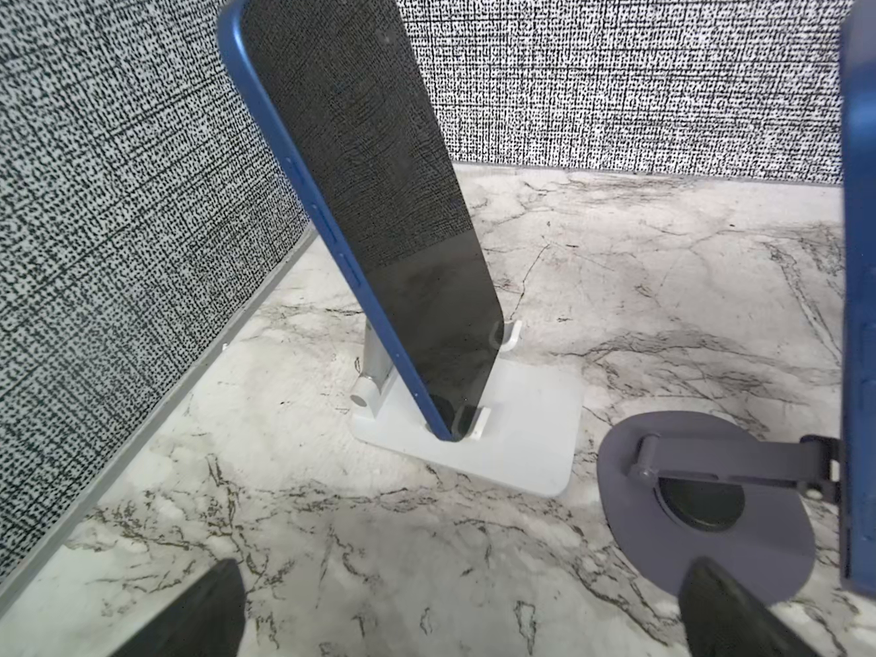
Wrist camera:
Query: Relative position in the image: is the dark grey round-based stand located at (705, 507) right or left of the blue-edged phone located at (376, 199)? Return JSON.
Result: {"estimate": "right"}
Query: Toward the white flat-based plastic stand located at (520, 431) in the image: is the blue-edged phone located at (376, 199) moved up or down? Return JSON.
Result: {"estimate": "down"}
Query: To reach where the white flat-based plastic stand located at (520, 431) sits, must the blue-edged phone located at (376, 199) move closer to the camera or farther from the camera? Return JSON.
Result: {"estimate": "farther"}
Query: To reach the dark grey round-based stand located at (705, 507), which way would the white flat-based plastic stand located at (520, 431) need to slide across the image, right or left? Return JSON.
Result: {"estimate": "right"}
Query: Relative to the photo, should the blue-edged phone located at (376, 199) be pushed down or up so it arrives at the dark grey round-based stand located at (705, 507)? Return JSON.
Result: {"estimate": "down"}
